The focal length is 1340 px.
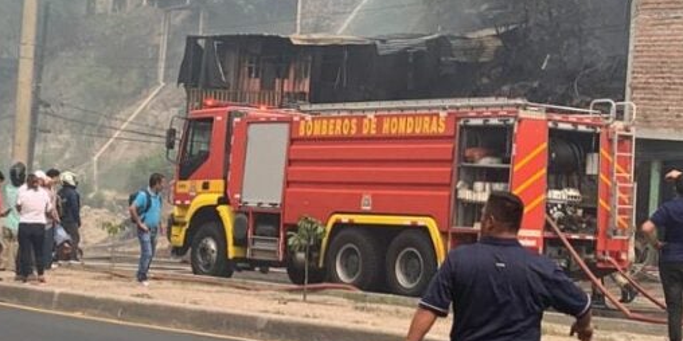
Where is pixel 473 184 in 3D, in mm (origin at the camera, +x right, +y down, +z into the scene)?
(1822, 194, 18444)

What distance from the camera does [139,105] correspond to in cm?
7345

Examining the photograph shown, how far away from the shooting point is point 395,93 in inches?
1442

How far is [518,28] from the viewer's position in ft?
114

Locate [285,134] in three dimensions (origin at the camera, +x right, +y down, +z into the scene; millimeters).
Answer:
(-886, -566, 21275)

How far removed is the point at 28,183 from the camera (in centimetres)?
1807

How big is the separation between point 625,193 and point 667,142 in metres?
11.9

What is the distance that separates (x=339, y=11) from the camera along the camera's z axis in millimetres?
66161

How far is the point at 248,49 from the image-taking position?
135ft

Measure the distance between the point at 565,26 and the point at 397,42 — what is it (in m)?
4.63

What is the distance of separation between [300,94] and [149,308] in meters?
24.1

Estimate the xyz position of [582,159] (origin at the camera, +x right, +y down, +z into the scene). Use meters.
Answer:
(3.37, -0.16, 18.73)

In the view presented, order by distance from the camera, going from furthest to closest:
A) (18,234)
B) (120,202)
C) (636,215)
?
(120,202), (636,215), (18,234)

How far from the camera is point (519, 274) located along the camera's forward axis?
571 centimetres

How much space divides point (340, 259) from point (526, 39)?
1609 cm

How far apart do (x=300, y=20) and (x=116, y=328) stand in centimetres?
5323

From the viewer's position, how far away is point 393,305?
17.1m

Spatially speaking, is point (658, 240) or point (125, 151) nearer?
point (658, 240)

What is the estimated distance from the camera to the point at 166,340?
45.0 ft

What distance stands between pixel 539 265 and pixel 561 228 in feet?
41.5

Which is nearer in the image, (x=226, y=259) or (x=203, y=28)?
(x=226, y=259)

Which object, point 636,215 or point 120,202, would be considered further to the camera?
point 120,202

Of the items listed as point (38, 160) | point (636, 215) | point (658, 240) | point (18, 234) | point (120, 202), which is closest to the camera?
point (658, 240)
